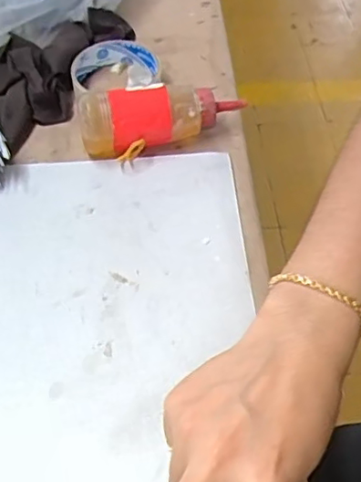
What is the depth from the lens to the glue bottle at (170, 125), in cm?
50.3
